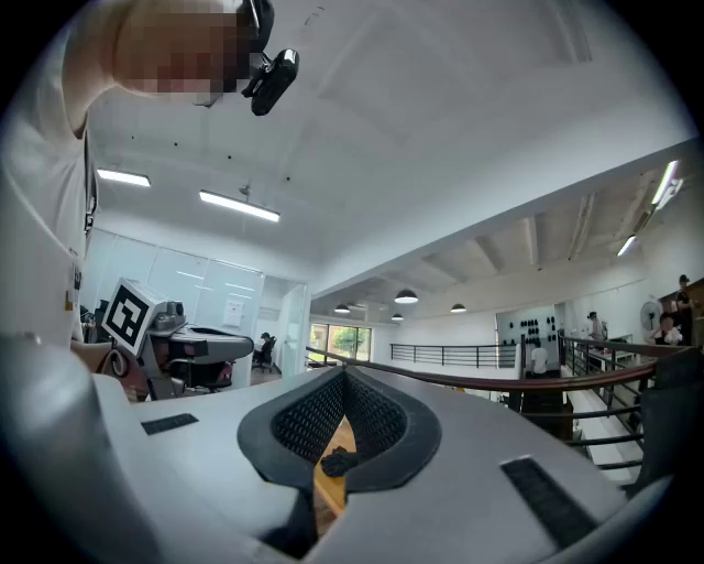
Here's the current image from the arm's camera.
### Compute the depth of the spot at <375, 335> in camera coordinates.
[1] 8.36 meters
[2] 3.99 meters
1

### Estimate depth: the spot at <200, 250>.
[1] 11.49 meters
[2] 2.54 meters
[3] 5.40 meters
2

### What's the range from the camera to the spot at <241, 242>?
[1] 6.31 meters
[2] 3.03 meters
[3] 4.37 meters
2

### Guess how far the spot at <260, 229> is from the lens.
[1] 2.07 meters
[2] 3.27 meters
2

